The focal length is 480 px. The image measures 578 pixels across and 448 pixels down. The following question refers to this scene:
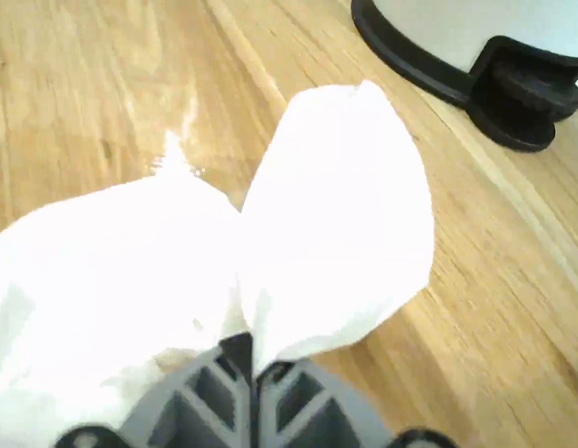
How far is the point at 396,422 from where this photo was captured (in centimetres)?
17.0

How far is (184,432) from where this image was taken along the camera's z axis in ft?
0.293

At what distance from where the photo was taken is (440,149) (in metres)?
0.268

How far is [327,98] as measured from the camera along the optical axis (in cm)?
13.9

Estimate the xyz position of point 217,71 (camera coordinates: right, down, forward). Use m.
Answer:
(-0.039, -0.087, 0.264)

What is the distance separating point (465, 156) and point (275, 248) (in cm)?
18.5

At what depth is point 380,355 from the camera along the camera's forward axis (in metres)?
0.184

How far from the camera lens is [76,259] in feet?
0.522

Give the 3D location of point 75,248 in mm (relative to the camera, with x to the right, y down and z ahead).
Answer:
(-75, 9, 161)

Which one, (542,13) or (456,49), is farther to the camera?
(456,49)

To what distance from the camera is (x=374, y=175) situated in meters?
0.128

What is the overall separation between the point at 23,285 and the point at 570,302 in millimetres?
235

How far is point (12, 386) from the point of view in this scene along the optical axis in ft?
0.446

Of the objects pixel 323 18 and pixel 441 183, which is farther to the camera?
pixel 323 18

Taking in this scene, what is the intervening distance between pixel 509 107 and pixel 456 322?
14.9 cm

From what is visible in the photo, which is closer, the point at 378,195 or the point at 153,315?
the point at 378,195

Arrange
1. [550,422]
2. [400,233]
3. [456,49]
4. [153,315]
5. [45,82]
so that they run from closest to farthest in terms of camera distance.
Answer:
1. [400,233]
2. [153,315]
3. [550,422]
4. [45,82]
5. [456,49]

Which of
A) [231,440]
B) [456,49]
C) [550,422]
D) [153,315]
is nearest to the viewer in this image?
[231,440]

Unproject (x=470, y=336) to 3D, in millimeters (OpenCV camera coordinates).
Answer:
(76, 47, 199)

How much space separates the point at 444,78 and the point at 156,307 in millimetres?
227

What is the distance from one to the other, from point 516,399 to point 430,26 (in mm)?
210

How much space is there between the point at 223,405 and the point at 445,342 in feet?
0.414

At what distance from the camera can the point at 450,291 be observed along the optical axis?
0.211m
